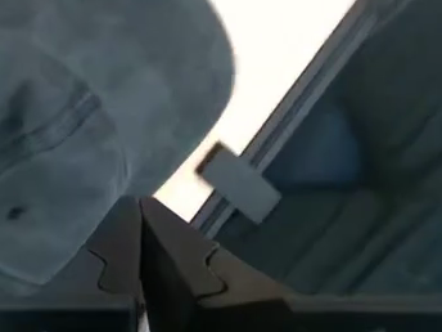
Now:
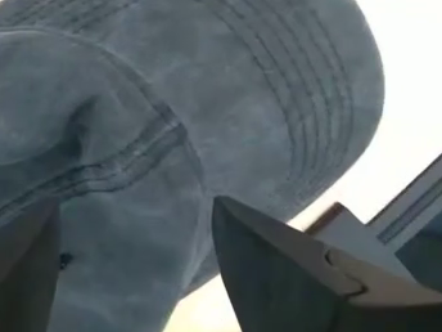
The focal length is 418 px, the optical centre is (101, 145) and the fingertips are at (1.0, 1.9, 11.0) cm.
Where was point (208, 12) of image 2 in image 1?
[106, 8]
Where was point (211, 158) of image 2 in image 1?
[120, 116]
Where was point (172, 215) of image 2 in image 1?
[97, 161]
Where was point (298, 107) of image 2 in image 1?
[176, 74]
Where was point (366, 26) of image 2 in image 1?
[216, 11]
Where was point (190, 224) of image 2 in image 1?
[110, 167]
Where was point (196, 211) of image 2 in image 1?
[114, 157]
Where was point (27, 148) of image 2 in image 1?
out of view
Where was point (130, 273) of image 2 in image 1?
[69, 209]
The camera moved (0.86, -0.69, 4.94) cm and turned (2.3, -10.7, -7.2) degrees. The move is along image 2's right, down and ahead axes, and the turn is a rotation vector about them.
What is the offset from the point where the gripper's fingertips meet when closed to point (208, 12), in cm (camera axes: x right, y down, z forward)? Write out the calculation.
In image 1: (106, 8)
Lens distortion: small
Corrected for the turn = (106, 8) rotated by (-2.3, 10.7, 7.2) degrees = (201, 30)
Parallax in y = 30 - 12 = 18 px
Pixels from centre = 30 - 145 = -115 px
Depth = (focal length * move down - pixels from centre * move ahead) / parallax = (418 * (-0.69) - (-115) * 4.94) / 18 = (-288.42 - (-568.1)) / 18 = 279.68 / 18 = 15.5 cm
Right of the camera = (x - centre x) * depth / focal length = (208 - 101) * 15.5 / 418 = 4.0 cm
Down from the camera = (y - centre y) * depth / focal length = (12 - 145) * 15.5 / 418 = -4.9 cm
Offset = (right, down, depth) - fingertips = (4.0, -4.9, 15.5) - (1.0, 1.9, 11.0) = (3.0, -6.8, 4.5) cm
Between the fingers? no
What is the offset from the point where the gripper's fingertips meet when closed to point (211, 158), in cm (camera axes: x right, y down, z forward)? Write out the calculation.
In image 1: (120, 116)
Lens distortion: small
Corrected for the turn = (120, 116) rotated by (-2.3, 10.7, 7.2) degrees = (202, 140)
Parallax in y = 140 - 158 = -18 px
Pixels from centre = 140 - 145 = -5 px
Depth = (focal length * move down - pixels from centre * move ahead) / parallax = (418 * (-0.69) - (-5) * 4.94) / (-18) = (-288.42 - (-24.7)) / (-18) = -263.72 / (-18) = 14.7 cm
Right of the camera = (x - centre x) * depth / focal length = (211 - 101) * 14.7 / 418 = 3.9 cm
Down from the camera = (y - centre y) * depth / focal length = (158 - 145) * 14.7 / 418 = 0.5 cm
Offset = (right, down, depth) - fingertips = (3.9, 0.5, 14.7) - (1.0, 1.9, 11.0) = (2.9, -1.4, 3.7) cm
Between the fingers? no
